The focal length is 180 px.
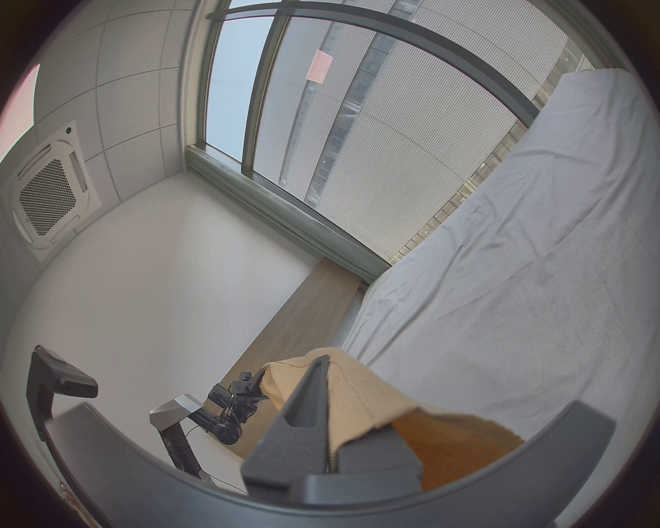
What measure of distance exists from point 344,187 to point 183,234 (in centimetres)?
142.8

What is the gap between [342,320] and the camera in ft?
4.232

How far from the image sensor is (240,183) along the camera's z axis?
1.422 meters

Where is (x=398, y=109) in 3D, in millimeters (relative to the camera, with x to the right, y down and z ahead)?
(394, -882, 771)

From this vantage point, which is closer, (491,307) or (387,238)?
(491,307)

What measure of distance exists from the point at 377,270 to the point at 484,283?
1006 millimetres

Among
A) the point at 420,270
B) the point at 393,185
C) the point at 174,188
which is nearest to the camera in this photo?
the point at 420,270

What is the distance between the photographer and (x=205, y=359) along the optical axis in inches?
33.94

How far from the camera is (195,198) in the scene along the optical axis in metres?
1.534

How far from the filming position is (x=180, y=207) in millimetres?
1415

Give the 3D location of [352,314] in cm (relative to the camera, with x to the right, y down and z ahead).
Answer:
(18.1, 38.1, 135.5)

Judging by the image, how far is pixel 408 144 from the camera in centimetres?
86.9

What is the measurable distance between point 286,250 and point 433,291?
49.26 inches

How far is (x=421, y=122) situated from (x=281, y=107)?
1021 mm

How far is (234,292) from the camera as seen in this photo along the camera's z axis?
1.182 m

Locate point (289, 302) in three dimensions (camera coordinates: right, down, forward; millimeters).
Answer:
(-285, 266, 1233)

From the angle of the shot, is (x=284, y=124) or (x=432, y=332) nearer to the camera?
(x=432, y=332)

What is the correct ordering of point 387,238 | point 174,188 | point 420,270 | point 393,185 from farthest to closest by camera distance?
point 174,188 > point 387,238 > point 393,185 > point 420,270

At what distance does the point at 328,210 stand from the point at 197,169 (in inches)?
63.83

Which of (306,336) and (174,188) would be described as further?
(174,188)

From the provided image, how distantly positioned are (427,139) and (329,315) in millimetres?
1291

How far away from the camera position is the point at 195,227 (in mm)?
1359

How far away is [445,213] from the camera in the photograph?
0.963m
